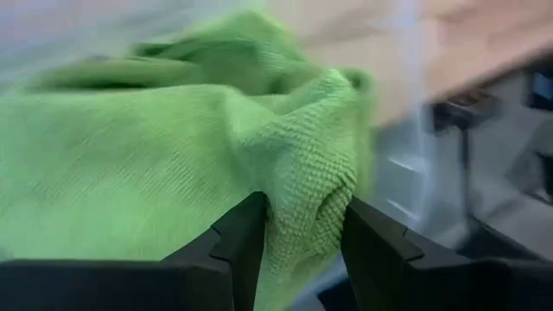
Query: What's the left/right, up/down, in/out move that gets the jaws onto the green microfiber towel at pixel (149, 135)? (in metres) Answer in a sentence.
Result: Relative to the jaws and in their own frame, the green microfiber towel is 0.082 metres left, 0.014 metres up and 0.053 metres forward.
